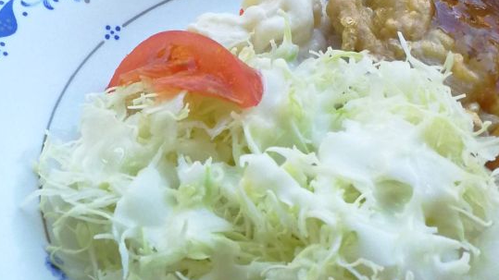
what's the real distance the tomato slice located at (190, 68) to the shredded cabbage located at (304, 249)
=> approx 5.8 cm
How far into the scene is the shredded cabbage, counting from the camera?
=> Roughly 33.6 cm from the viewpoint.
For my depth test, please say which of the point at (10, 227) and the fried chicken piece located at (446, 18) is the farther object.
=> I think the fried chicken piece located at (446, 18).
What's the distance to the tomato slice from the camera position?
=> The camera is 35.9 cm from the tomato slice.
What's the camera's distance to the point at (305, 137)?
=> Around 35.7 cm.
